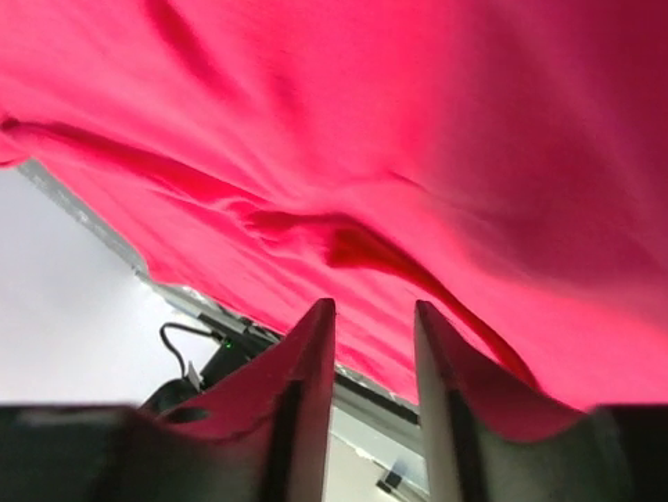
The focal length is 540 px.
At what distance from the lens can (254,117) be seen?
144 millimetres

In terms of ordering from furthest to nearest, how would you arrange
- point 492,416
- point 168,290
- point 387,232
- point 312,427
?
point 168,290
point 387,232
point 312,427
point 492,416

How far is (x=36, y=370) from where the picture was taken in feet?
2.88

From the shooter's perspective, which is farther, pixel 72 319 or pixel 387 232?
pixel 72 319

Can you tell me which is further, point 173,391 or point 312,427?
point 173,391

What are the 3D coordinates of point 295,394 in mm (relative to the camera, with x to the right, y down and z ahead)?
(-6, 22, 85)

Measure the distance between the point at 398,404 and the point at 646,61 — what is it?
40.0 cm

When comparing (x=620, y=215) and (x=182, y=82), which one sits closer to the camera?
(x=620, y=215)

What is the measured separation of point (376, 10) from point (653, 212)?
62mm

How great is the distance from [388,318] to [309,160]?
0.420 ft

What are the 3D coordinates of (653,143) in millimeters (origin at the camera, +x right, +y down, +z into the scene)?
(51, -17, 83)

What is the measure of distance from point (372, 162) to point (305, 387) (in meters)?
0.07

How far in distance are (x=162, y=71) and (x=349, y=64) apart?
8.5 cm

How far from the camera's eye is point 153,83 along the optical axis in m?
0.18

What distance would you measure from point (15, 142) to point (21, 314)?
532 mm

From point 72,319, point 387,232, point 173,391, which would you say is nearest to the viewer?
point 387,232

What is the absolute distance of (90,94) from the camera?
9.15 inches

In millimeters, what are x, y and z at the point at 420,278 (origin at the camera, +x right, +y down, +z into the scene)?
(29, 9, 178)

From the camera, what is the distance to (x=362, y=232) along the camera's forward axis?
6.92 inches

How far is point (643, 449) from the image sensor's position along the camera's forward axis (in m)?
0.03

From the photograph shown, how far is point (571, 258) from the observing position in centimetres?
11.8

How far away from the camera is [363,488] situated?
263.9 cm

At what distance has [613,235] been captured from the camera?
0.346ft
